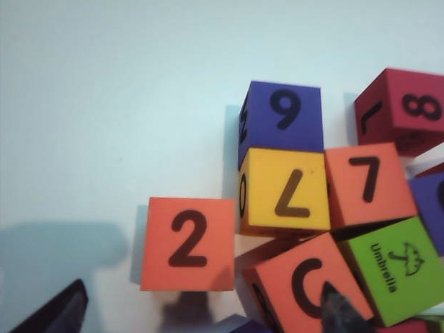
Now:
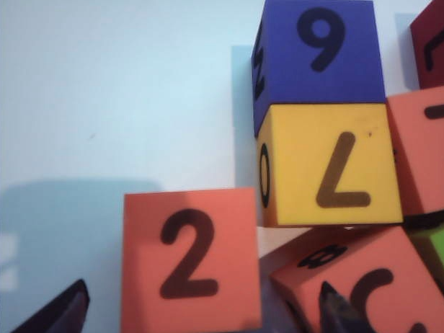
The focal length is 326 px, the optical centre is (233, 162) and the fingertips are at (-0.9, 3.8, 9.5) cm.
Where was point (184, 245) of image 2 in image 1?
[186, 233]
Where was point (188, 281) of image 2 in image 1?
[187, 256]
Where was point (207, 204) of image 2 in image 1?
[203, 207]
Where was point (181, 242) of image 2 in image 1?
[184, 231]
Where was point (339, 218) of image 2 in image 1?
[288, 223]
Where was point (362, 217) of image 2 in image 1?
[304, 224]
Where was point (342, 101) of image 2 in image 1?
[295, 150]
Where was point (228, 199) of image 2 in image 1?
[217, 205]
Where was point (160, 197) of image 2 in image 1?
[173, 201]
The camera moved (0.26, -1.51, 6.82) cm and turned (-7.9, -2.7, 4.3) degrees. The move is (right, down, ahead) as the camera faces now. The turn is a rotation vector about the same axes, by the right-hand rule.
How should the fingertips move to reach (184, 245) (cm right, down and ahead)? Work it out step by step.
Same point in image 1: (186, 233)
Lens distortion: small
With the camera's turn undone = (186, 233) rotated by (7.9, 2.7, -4.3) degrees = (206, 189)
Shift in y = 189 - 245 = -56 px
Pixels from centre = 189 - 162 = 27 px
Depth = (focal length * move down - pixels from centre * move ahead) / shift = (326 * (-1.51) - 27 * 6.82) / (-56) = (-492.26 - 184.14) / (-56) = -676.4 / (-56) = 12.1 cm
Right of the camera = (x - centre x) * depth / focal length = (184 - 233) * 12.1 / 326 = -1.8 cm
Down from the camera = (y - centre y) * depth / focal length = (245 - 162) * 12.1 / 326 = 3.1 cm
From the fingertips = (right, down, depth) - fingertips = (-1.8, 3.1, 12.1) - (-0.9, 3.8, 9.5) = (-0.9, -0.7, 2.6) cm
Is that point where the fingertips would close? no
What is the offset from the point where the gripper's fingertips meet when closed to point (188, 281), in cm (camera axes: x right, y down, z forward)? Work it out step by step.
Same point in image 1: (187, 256)
Lens distortion: small
With the camera's turn undone = (187, 256) rotated by (7.9, 2.7, -4.3) degrees = (209, 211)
Shift in y = 211 - 281 = -70 px
Pixels from centre = 211 - 162 = 49 px
Depth = (focal length * move down - pixels from centre * move ahead) / shift = (326 * (-1.51) - 49 * 6.82) / (-70) = (-492.26 - 334.18) / (-70) = -826.44 / (-70) = 11.8 cm
Right of the camera = (x - centre x) * depth / focal length = (188 - 233) * 11.8 / 326 = -1.6 cm
Down from the camera = (y - centre y) * depth / focal length = (281 - 162) * 11.8 / 326 = 4.3 cm
From the fingertips = (right, down, depth) - fingertips = (-1.6, 4.3, 11.8) - (-0.9, 3.8, 9.5) = (-0.7, 0.5, 2.3) cm
Is that point where the fingertips would close? no
